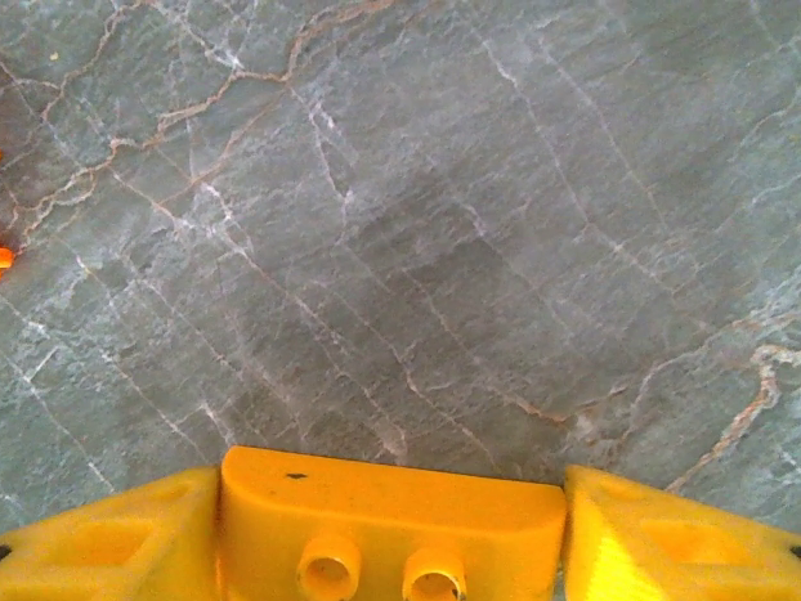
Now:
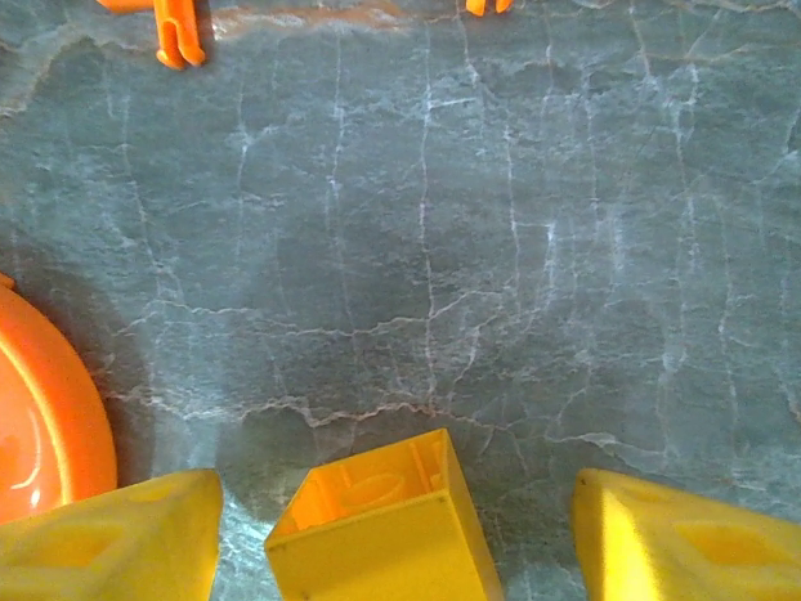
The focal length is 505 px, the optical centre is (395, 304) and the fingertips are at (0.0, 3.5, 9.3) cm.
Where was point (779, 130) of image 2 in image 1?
[321, 183]
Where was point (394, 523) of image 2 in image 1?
out of view
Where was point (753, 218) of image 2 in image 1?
[362, 274]
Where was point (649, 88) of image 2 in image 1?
[185, 230]
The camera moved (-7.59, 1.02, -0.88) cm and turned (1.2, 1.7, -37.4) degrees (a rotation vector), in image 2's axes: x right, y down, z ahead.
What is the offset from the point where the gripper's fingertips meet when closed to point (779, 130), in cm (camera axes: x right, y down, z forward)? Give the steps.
In image 1: (321, 183)
Lens distortion: small
With the camera's turn undone = (321, 183) rotated by (-1.2, -1.7, 37.4) degrees = (392, 168)
Disparity in x = 392 − 779 = -387 px
Pixels from centre = 392 − 395 = -3 px
Depth = (focal length × move right − pixels from centre × move ahead) ÷ disparity = (505 × (-7.59) − (-3) × (-0.88)) ÷ (-387) = (-3832.95 − 2.64) ÷ (-387) = -3835.59 ÷ (-387) = 9.9 cm
Right of the camera = (x − centre x) × depth ÷ focal length = (779 − 395) × 9.9 ÷ 505 = 7.5 cm
Down from the camera = (y − centre y) × depth ÷ focal length = (130 − 304) × 9.9 ÷ 505 = -3.4 cm
From the fingertips = (right, down, depth) − fingertips = (7.5, -3.4, 9.9) − (0.0, 3.5, 9.3) = (7.5, -6.9, 0.6) cm
Would closing now pinch that exact spot? no
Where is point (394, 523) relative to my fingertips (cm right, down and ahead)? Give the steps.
In image 1: out of view, so can't triangulate
Depth by eye ≈ 7.8 cm
Right of the camera = (x − centre x) × depth ÷ focal length = (394 − 395) × 7.8 ÷ 505 = 0.0 cm
Down from the camera = (y − centre y) × depth ÷ focal length = (523 − 304) × 7.8 ÷ 505 = 3.4 cm
From the fingertips = (right, down, depth) − fingertips = (0.0, 3.4, 7.8) − (0.0, 3.5, 9.3) = (0.0, -0.1, -1.5) cm
Would closing now pinch that exact spot? yes
